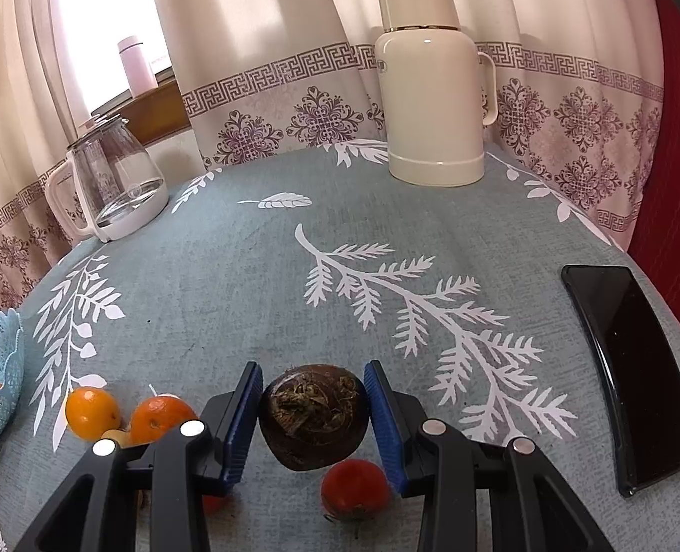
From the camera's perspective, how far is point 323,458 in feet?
0.301

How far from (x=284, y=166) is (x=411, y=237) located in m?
0.283

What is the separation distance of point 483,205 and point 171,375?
1.009 feet

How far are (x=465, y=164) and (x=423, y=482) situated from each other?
33.5cm

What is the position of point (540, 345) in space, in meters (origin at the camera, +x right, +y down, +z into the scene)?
(0.121, 0.039, 0.152)

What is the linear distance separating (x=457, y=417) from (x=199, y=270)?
24.5cm

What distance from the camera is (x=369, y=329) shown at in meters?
0.185

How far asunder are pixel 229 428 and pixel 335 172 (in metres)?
0.374

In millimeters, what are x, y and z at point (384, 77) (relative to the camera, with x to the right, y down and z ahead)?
(54, -222, 293)

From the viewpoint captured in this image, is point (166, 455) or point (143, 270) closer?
point (166, 455)

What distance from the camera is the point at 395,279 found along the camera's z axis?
0.709ft

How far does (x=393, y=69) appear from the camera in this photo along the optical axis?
0.273m

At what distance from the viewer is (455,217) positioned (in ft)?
0.879

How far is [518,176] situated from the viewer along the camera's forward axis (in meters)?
0.317

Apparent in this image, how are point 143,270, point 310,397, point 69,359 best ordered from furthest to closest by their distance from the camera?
point 143,270 > point 69,359 > point 310,397

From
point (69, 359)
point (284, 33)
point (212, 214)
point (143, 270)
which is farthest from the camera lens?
point (284, 33)

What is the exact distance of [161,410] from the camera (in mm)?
125

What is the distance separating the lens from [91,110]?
571 millimetres

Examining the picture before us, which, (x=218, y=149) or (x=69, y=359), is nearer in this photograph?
(x=69, y=359)

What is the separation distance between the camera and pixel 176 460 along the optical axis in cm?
5.5

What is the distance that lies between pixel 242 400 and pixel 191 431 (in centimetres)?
2.2

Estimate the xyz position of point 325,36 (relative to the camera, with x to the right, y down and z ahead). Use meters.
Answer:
(-0.015, -0.414, 0.414)

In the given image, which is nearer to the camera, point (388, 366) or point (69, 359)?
point (388, 366)
